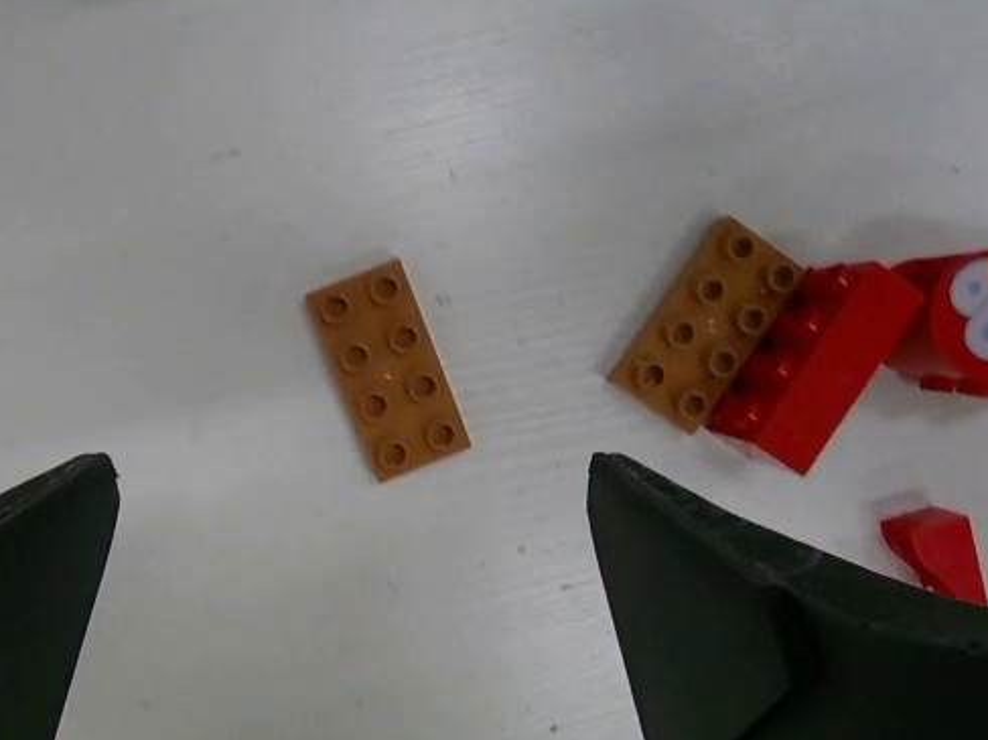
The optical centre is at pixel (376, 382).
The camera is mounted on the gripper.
what's the x/y/z offset of the red bricks from the fingertips in centimeters? camera axes: x right, y down, z forward
(13.1, -2.2, 7.9)
